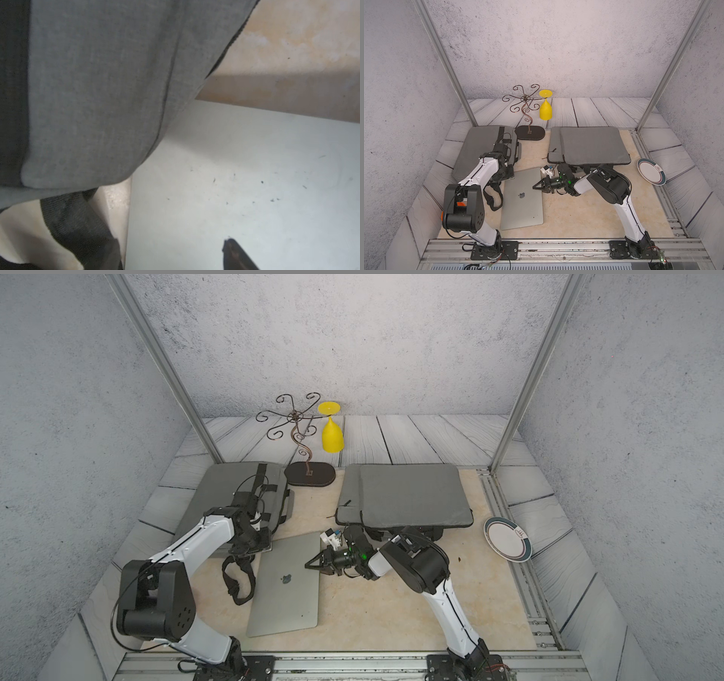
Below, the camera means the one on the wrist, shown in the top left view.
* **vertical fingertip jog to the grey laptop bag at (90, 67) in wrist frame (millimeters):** up by 70
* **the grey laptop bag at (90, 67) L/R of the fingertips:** left
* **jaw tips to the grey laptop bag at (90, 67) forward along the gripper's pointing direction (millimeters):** 25
